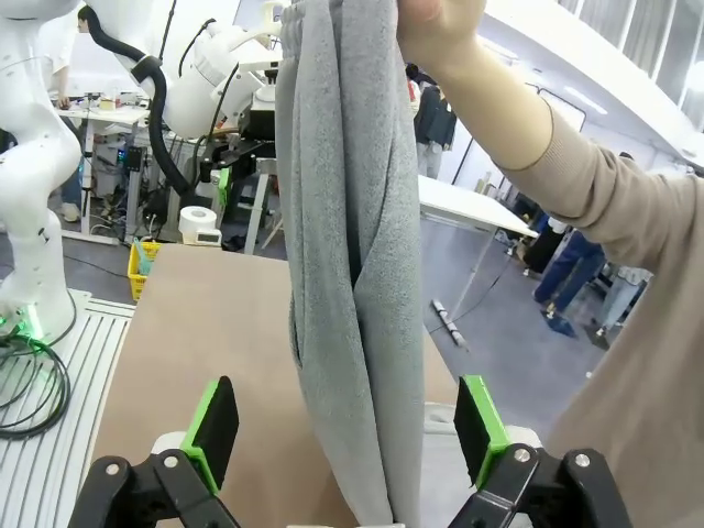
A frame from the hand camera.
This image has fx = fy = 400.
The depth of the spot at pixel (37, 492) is 399 mm.
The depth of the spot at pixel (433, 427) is 608 mm.
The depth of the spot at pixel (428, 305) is 2817 mm.
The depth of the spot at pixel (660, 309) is 412 mm.
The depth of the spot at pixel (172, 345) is 590 mm.
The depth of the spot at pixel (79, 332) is 692 mm.
